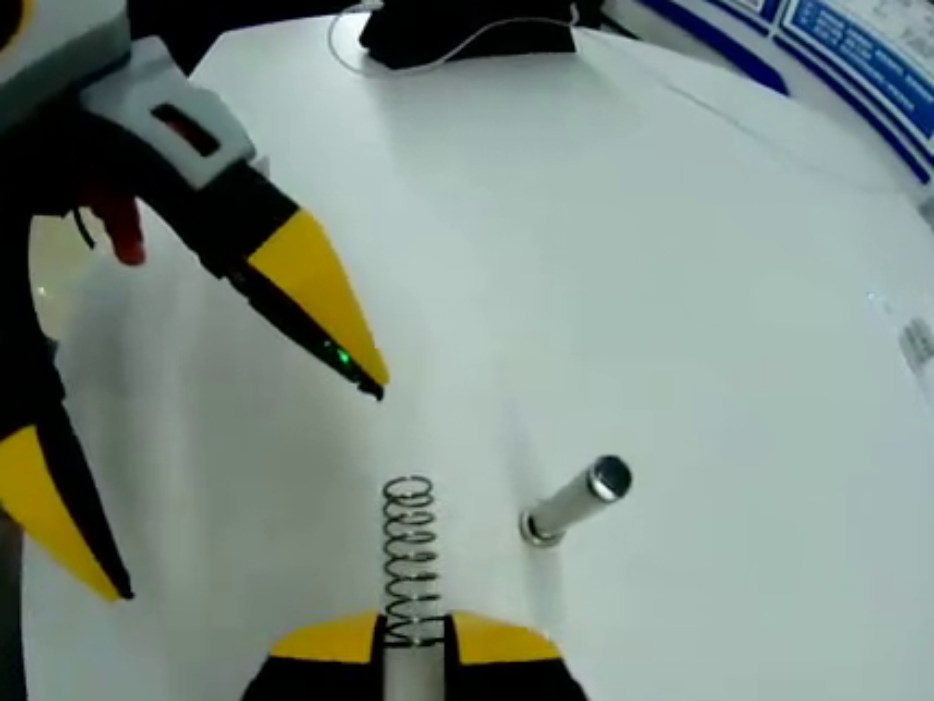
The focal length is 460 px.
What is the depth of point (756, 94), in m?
0.422
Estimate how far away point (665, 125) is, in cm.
30.3
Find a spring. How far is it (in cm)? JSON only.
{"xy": [412, 595], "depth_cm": 14.1}
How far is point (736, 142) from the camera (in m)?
0.314
